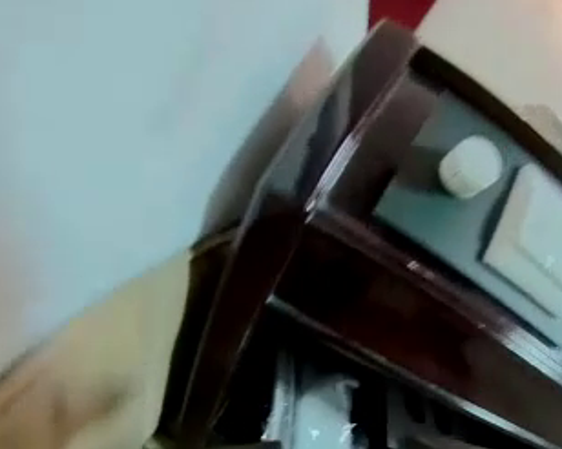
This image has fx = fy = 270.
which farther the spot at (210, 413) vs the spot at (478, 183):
The spot at (210, 413)
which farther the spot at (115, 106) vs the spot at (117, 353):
The spot at (117, 353)
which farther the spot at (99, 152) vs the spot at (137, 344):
The spot at (137, 344)
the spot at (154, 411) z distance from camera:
23.4 cm
